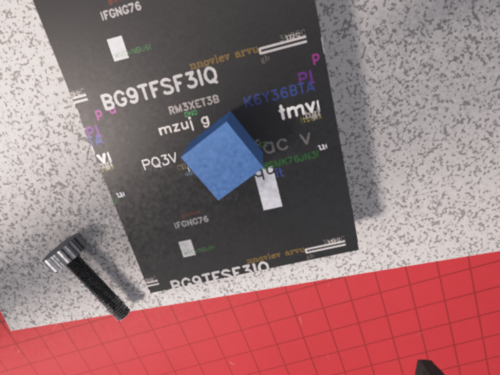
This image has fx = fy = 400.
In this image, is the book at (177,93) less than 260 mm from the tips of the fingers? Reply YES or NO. YES.
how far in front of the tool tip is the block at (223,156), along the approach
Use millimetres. Roughly 127 mm.
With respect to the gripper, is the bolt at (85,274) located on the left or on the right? Left.
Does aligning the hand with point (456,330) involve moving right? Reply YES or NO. YES.
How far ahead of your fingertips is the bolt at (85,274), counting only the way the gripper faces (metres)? Roughly 0.177 m.
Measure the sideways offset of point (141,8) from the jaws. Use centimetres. 4.2 cm left.
